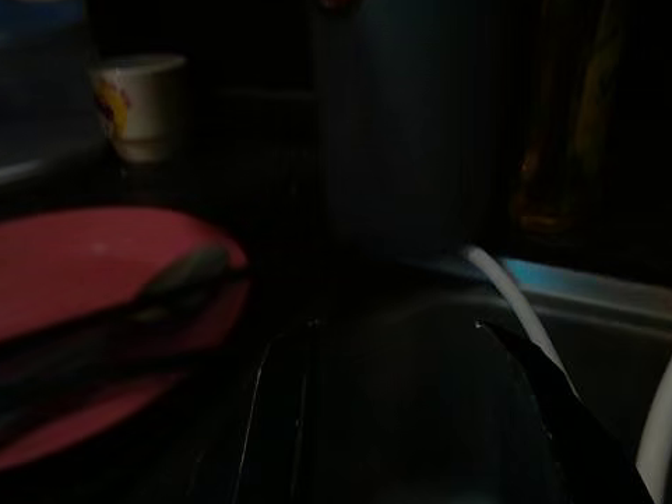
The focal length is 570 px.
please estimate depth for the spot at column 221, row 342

25.6 centimetres

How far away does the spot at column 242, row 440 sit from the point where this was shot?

7.5 centimetres

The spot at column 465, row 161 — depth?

31.4 centimetres

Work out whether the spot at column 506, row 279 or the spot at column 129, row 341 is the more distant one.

The spot at column 506, row 279

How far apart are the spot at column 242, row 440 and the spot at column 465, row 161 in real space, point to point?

26.4 centimetres

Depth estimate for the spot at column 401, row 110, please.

29.4 centimetres

